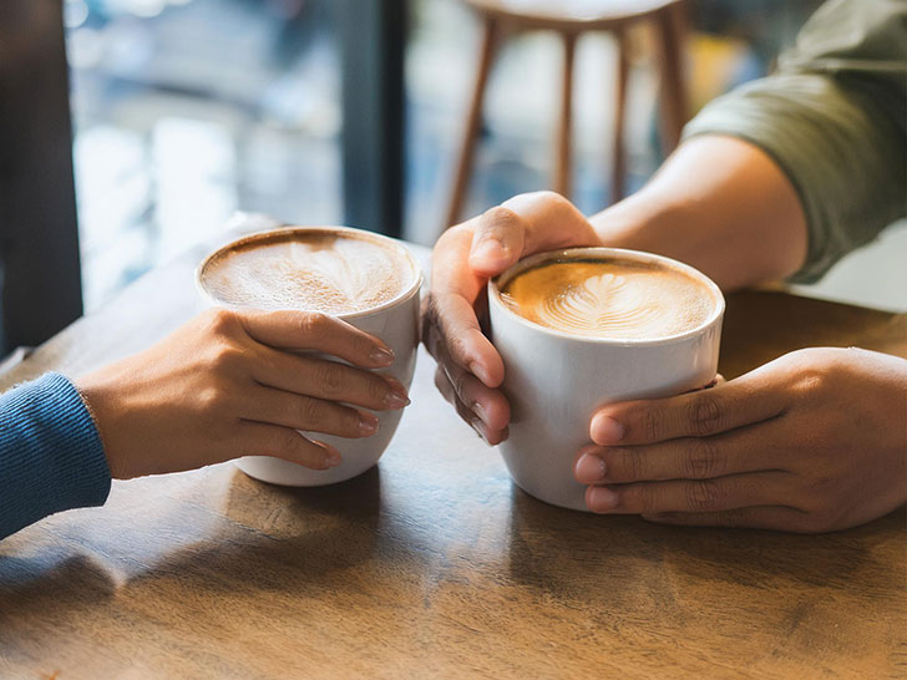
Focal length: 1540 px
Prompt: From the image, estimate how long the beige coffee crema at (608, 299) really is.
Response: 80 millimeters

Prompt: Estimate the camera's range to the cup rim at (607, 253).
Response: 610 millimeters

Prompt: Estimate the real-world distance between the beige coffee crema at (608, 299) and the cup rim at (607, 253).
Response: 36 millimeters

